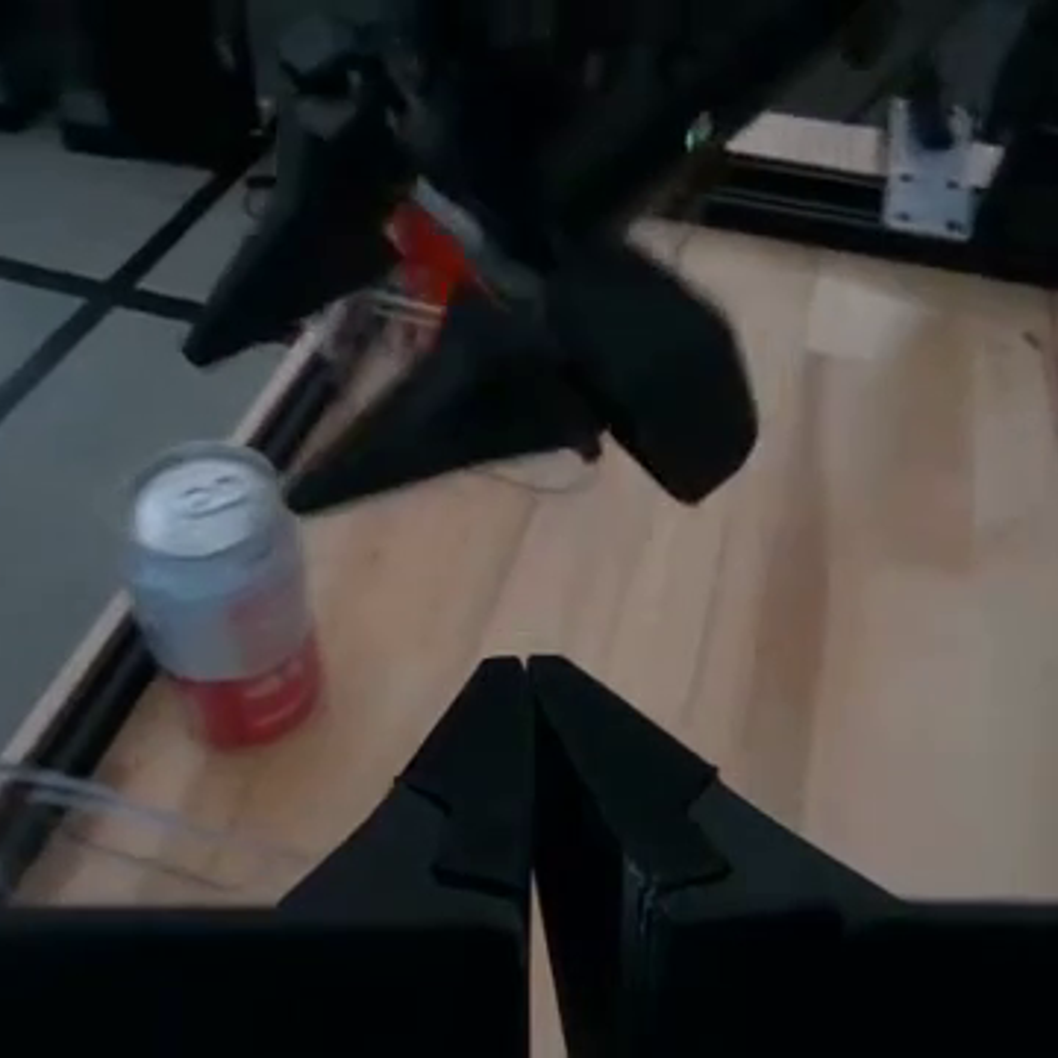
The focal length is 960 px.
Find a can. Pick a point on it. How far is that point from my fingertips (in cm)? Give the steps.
Where the fingertips would meet: pixel (511, 704), depth: about 11.0 cm
Can: pixel (218, 556), depth: about 31.0 cm
Forward = object depth - fingertip depth = 31.0 - 11.0 = 20.0 cm
Right of the fingertips: about -7.7 cm
Down from the fingertips: about -1.3 cm
Total distance = sqrt(forward^2 + right^2 + down^2) = sqrt(20.0^2 + (-7.7)^2 + (-1.3)^2) = 21.5 cm
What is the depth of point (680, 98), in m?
0.227
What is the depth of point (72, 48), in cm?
231.5
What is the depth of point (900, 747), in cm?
39.4
